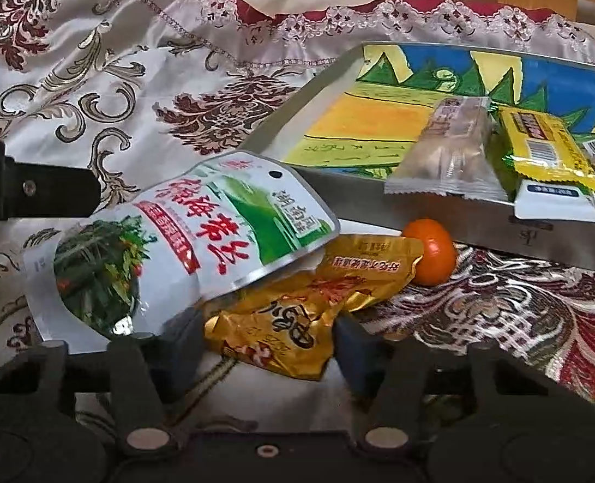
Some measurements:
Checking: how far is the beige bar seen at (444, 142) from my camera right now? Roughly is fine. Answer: 20 centimetres.
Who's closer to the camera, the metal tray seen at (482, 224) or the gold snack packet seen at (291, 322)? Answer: The gold snack packet.
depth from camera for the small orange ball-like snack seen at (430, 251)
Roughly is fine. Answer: 19 centimetres.
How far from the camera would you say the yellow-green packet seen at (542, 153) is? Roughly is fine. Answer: 18 centimetres.
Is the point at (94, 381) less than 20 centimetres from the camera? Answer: Yes.
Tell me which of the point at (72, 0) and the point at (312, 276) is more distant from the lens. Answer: The point at (72, 0).
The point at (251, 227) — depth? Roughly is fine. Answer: 20 centimetres.
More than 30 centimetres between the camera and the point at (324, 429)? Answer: No.
